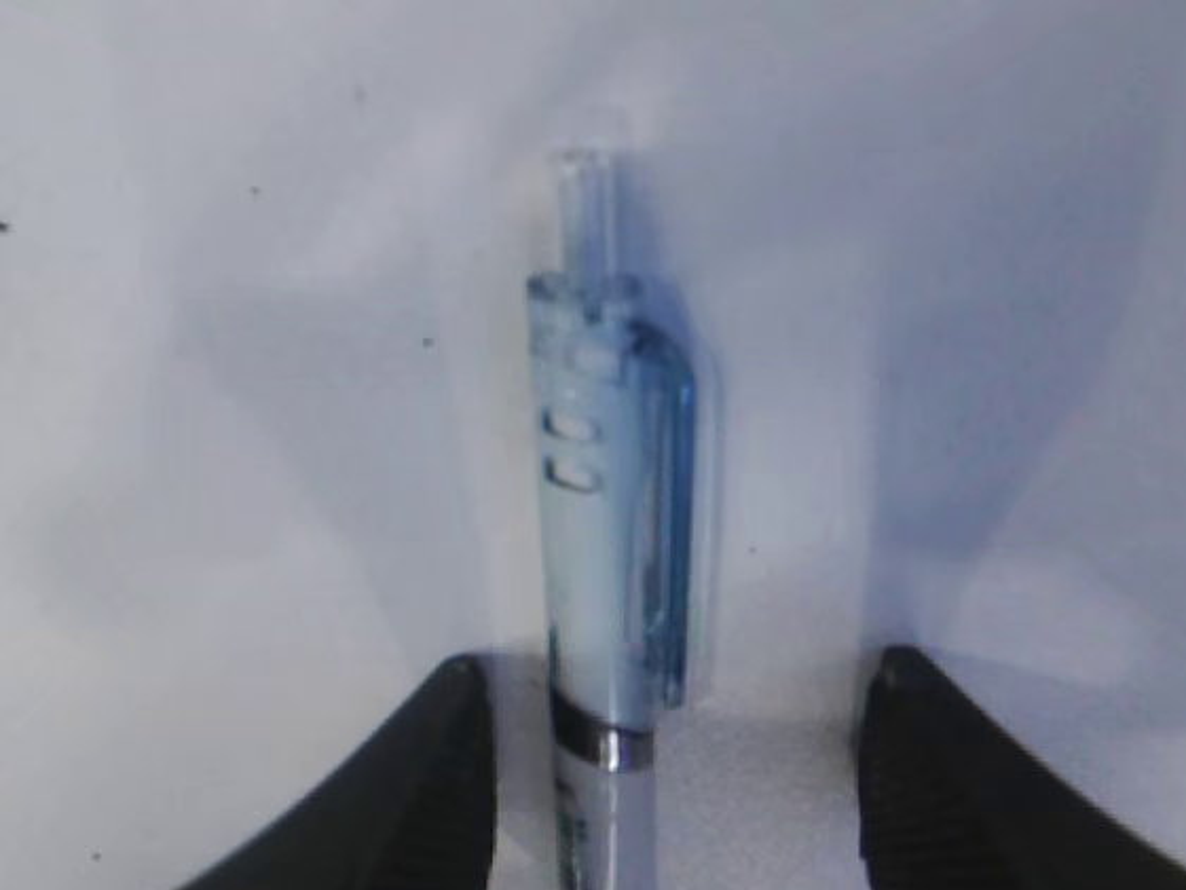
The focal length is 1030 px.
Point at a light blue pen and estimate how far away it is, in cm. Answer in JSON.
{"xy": [614, 379], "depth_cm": 9.6}
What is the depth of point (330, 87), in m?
0.095
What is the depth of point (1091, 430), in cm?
10.5
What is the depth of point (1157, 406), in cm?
10.4
